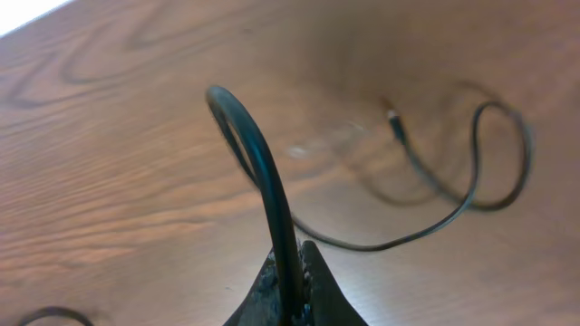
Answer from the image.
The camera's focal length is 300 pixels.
Q1. How far from the camera would you say the spot at pixel 518,158 is? Report lengths in inches. Number only.
A1. 10.2

Q2. Find the distance between the spot at pixel 146,59 and the camera. Report lengths in inches. Number only.
A2. 14.2

Q3. Depth of the spot at pixel 188,222 from the viewer? Report lengths in inches. Number only.
A3. 12.7

